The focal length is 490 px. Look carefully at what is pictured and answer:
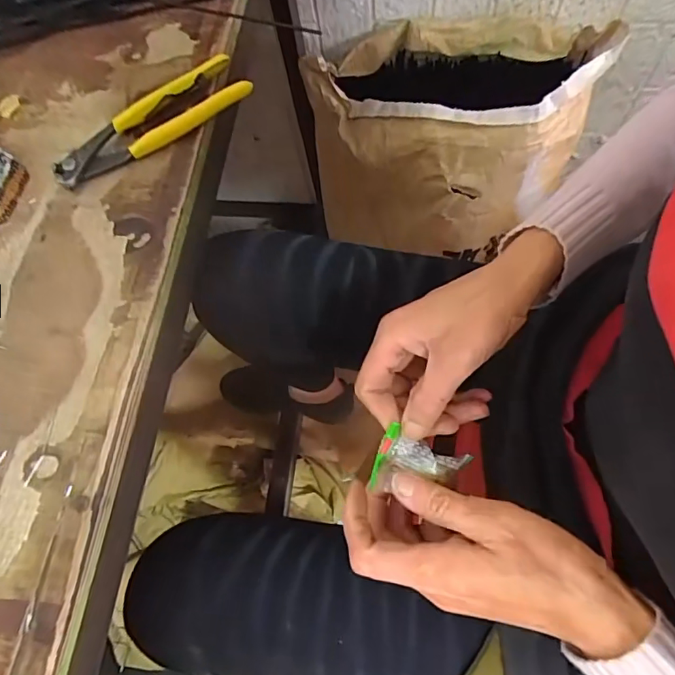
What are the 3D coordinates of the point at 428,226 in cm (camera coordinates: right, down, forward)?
(11.8, -14.4, 63.3)

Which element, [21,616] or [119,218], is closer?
[21,616]

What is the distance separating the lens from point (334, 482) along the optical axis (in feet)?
3.020

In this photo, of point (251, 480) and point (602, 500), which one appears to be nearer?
point (602, 500)

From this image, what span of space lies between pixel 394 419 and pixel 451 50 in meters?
0.554

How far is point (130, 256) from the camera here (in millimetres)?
351

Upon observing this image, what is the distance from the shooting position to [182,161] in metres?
0.374

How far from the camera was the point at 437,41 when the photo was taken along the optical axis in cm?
62.7

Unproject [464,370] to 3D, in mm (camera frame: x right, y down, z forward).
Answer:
(72, 19, 277)

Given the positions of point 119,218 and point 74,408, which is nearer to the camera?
point 74,408

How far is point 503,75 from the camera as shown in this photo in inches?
24.86

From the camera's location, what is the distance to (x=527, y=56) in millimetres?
607

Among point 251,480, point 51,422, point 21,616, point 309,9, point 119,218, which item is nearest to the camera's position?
point 21,616

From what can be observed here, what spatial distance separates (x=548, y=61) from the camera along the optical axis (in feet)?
1.912

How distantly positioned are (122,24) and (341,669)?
21.65 inches

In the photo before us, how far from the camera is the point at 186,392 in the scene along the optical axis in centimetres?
92.8

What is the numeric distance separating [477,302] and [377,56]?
1.714 feet

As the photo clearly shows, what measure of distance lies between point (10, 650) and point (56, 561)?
47mm

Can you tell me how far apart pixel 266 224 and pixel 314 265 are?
0.648m

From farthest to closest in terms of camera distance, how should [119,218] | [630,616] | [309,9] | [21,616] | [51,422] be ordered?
[309,9]
[119,218]
[51,422]
[21,616]
[630,616]

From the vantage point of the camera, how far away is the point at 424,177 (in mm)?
579

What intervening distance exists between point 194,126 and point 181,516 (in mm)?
821

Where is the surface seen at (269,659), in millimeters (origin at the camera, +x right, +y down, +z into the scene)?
(-45, 212, 321)
